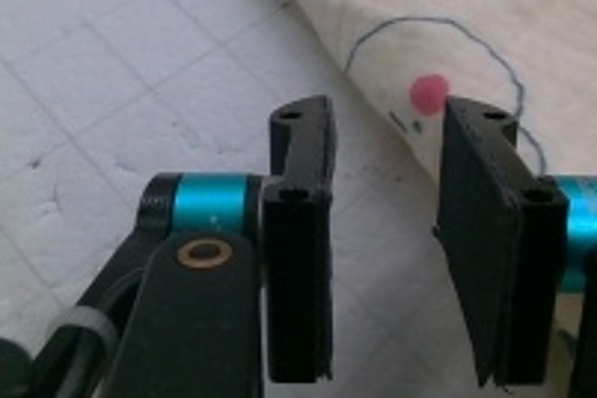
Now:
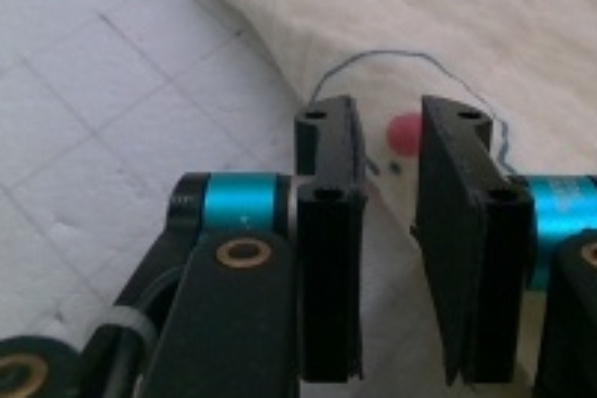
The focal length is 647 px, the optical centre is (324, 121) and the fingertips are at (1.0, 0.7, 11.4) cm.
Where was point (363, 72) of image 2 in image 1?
[392, 38]
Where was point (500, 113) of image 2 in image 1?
[522, 75]
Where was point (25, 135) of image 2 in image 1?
[87, 89]
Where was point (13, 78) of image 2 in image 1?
[76, 38]
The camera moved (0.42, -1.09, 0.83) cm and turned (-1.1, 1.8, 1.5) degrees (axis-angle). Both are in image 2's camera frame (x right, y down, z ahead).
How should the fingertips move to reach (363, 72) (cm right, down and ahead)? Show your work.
In image 1: (392, 38)
Lens distortion: small
With the camera's turn undone = (392, 38) rotated by (1.1, -1.8, -1.5) degrees = (369, 24)
Disparity in y = 24 − 72 = -48 px
Pixels from centre = 24 − 121 = -97 px
Depth = (focal length × move down − pixels from centre × move ahead) ÷ disparity = (647 × (-1.09) − (-97) × 0.83) ÷ (-48) = (-705.23 − (-80.51)) ÷ (-48) = -624.72 ÷ (-48) = 13.0 cm
Right of the camera = (x − centre x) × depth ÷ focal length = (363 − 324) × 13.0 ÷ 647 = 0.8 cm
Down from the camera = (y − centre y) × depth ÷ focal length = (72 − 121) × 13.0 ÷ 647 = -1.0 cm
From the fingertips = (right, down, depth) − fingertips = (0.8, -1.0, 13.0) − (1.0, 0.7, 11.4) = (-0.2, -1.7, 1.6) cm
Between the fingers? no
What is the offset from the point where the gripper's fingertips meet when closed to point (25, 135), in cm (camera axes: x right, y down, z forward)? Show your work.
In image 1: (87, 89)
Lens distortion: small
With the camera's turn undone = (87, 89) rotated by (1.1, -1.8, -1.5) degrees = (62, 83)
Disparity in y = 83 − 135 = -52 px
Pixels from centre = 83 − 121 = -38 px
Depth = (focal length × move down − pixels from centre × move ahead) ÷ disparity = (647 × (-1.09) − (-38) × 0.83) ÷ (-52) = (-705.23 − (-31.54)) ÷ (-52) = -673.69 ÷ (-52) = 13.0 cm
Right of the camera = (x − centre x) × depth ÷ focal length = (25 − 324) × 13.0 ÷ 647 = -6.0 cm
Down from the camera = (y − centre y) × depth ÷ focal length = (135 − 121) × 13.0 ÷ 647 = 0.3 cm
From the fingertips = (right, down, depth) − fingertips = (-6.0, 0.3, 13.0) − (1.0, 0.7, 11.4) = (-7.0, -0.4, 1.6) cm
Between the fingers? no
